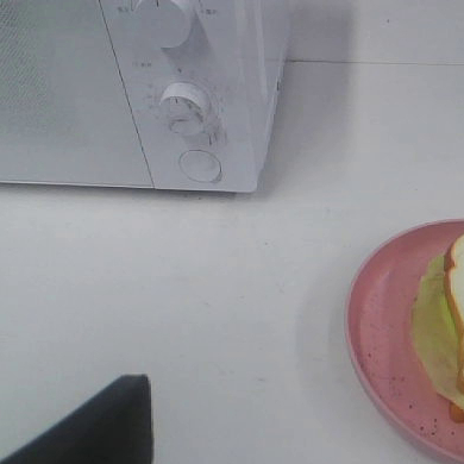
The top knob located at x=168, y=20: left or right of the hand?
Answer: left
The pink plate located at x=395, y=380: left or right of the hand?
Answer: right
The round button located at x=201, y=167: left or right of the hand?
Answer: left
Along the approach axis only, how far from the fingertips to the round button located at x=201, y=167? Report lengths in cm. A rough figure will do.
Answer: approximately 41 cm
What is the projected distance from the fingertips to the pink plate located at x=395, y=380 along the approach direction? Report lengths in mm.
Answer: approximately 264 mm
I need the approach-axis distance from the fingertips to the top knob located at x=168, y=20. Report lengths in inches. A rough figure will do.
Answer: approximately 13 in
